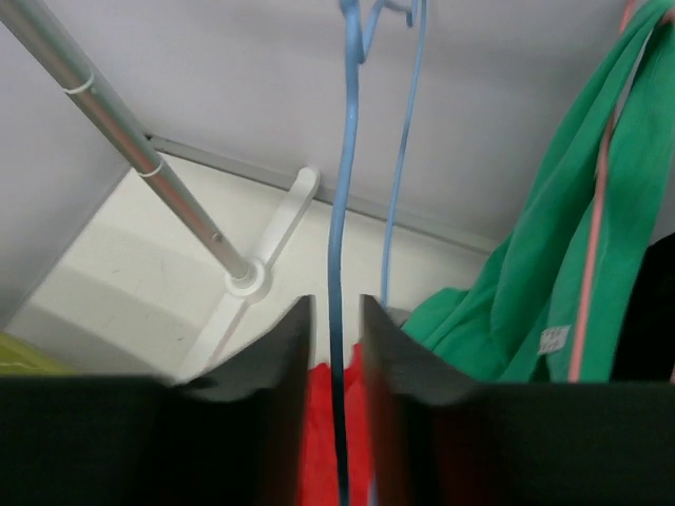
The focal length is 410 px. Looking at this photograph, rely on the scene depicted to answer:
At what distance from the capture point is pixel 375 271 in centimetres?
53.6

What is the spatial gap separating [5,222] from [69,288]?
0.431 feet

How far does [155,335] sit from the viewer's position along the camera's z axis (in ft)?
1.78

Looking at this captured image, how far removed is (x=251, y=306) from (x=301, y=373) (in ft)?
1.43

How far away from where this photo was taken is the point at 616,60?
22.4cm

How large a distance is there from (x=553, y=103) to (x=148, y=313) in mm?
531

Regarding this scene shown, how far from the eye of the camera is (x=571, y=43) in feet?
0.96

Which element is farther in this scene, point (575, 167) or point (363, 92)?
point (363, 92)

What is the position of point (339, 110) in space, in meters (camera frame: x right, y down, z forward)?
(0.000, -0.166, 0.460)

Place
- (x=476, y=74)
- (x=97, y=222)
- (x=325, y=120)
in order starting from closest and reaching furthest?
(x=476, y=74) → (x=325, y=120) → (x=97, y=222)

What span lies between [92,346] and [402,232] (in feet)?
1.47

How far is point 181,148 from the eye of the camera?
2.275ft

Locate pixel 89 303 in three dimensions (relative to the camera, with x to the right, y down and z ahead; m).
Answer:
(-0.357, 0.064, 0.583)

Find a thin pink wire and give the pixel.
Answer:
[596,211]

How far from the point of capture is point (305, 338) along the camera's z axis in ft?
0.40

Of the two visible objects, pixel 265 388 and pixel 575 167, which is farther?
pixel 575 167

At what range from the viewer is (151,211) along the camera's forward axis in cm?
64.0

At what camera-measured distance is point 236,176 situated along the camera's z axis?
64.7cm
